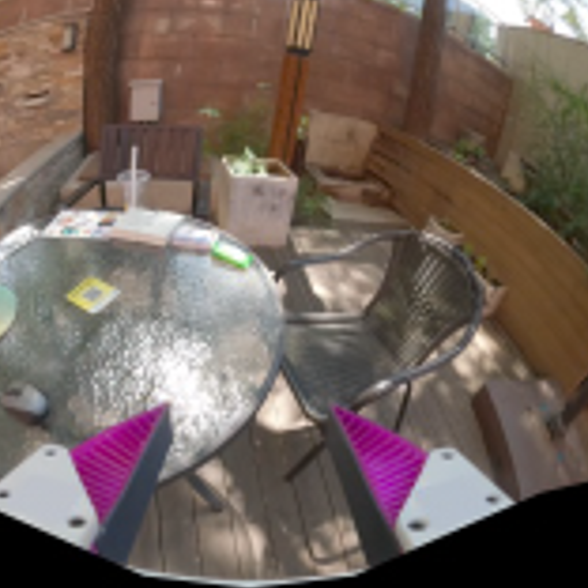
Range to the spot at (333, 258)? I need it in meters.
Answer:
1.13
How far off is the wooden deck at (261, 491) from whoever took this picture? I need it in meters.
Answer:
0.99
Distance of the wooden deck at (261, 491) relative to the brick wall at (186, 39)? I need it in meters.
Answer:
3.75
Give me the range from the camera to the spot at (506, 341). I need it in meters.
Answer:
2.03
distance camera the brick wall at (186, 39)
I need it in meters.
Answer:
2.49
